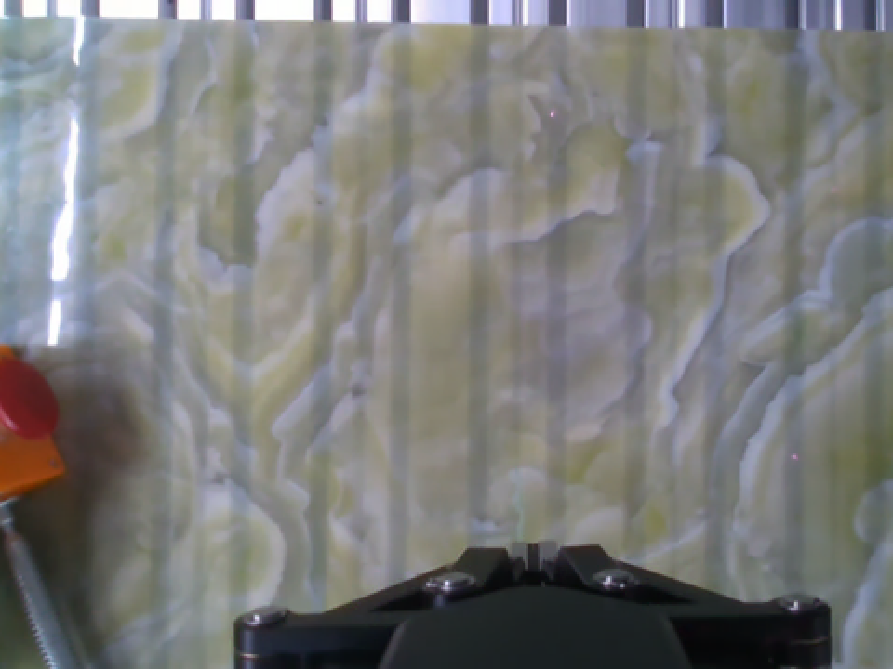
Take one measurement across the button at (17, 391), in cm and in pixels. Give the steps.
Physical size ≈ 3.8 cm
Opposite edges: (0, 361), (43, 437)
Apparent size = √((43 − 0)² + (437 − 361)²) = 87 px
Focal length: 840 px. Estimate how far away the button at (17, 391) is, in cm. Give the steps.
Depth = focal length × physical size / apparent size = 840 × 3.8 / 87 = 36.7 cm
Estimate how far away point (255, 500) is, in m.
0.413
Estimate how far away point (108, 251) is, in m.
0.417
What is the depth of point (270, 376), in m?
0.414
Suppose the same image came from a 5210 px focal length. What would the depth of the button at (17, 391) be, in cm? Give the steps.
Depth = focal length × physical size / apparent size = 5210 × 3.8 / 87 = 227.6 cm
